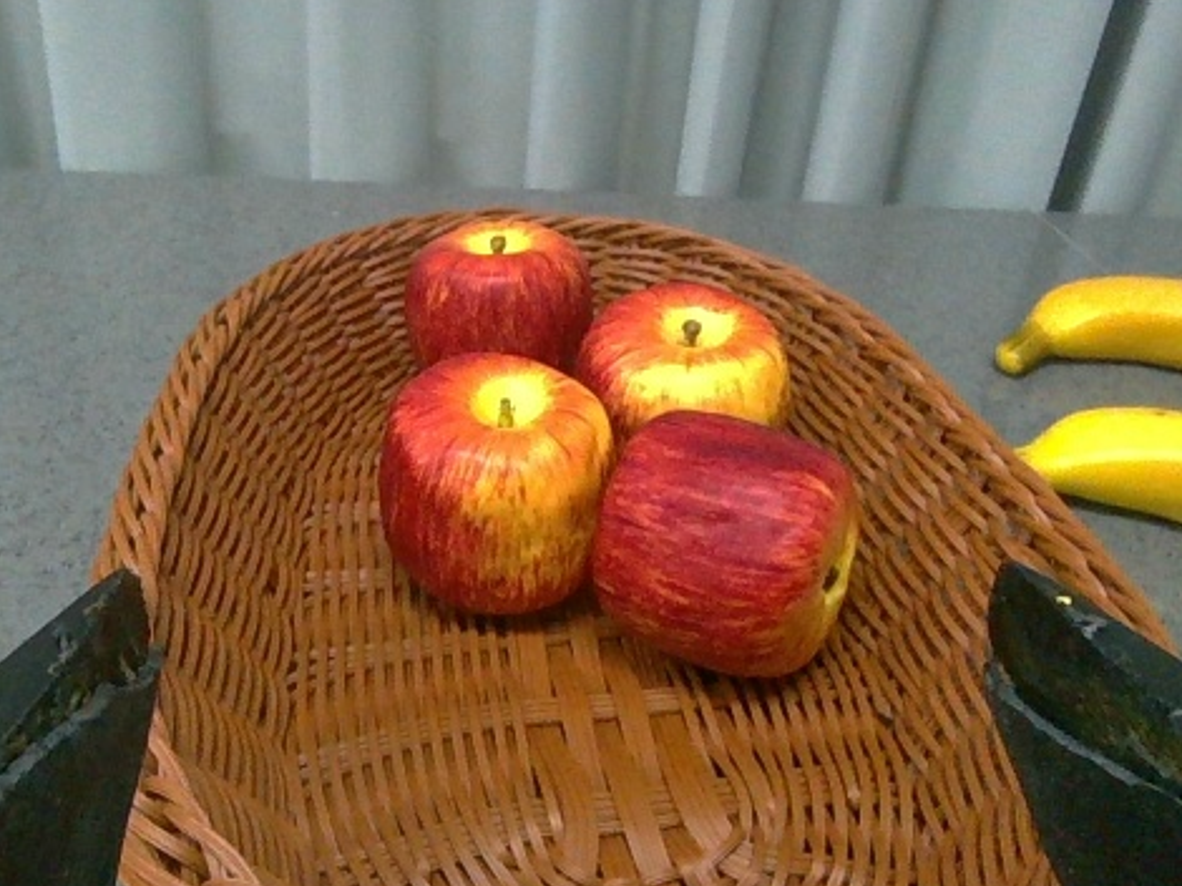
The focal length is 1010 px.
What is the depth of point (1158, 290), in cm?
46.1
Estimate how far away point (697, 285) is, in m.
0.34
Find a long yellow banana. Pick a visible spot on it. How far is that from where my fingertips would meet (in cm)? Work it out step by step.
Where the fingertips would meet: pixel (548, 581), depth ≈ 10.2 cm
Long yellow banana: pixel (1178, 466), depth ≈ 34.9 cm
Forward = object depth - fingertip depth = 34.9 - 10.2 = 24.7 cm
Right of the fingertips ≈ 24.3 cm
Down from the fingertips ≈ 1.3 cm
Distance = √(forward² + right² + down²) = √(24.7² + 24.3² + 1.3²) = 34.7 cm
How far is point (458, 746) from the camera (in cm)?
25.2
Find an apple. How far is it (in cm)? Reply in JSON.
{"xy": [725, 542], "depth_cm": 24.2}
